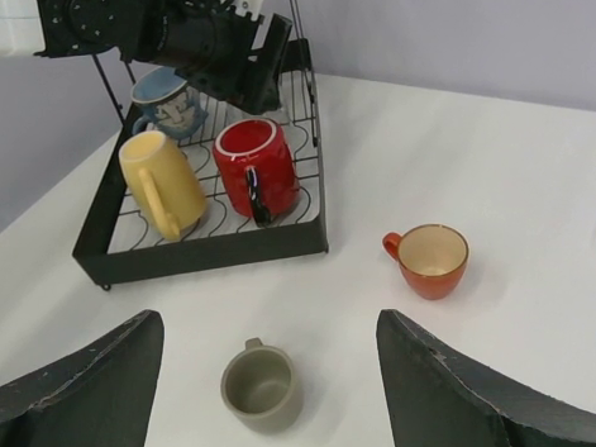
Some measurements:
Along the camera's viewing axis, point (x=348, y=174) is 0.646m out.
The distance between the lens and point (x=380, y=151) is 0.665m.
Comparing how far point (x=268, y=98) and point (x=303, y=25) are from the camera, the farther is point (x=303, y=25).
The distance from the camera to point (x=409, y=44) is 0.716m.
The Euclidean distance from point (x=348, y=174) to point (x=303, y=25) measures 0.295m.
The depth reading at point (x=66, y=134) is 0.845m.
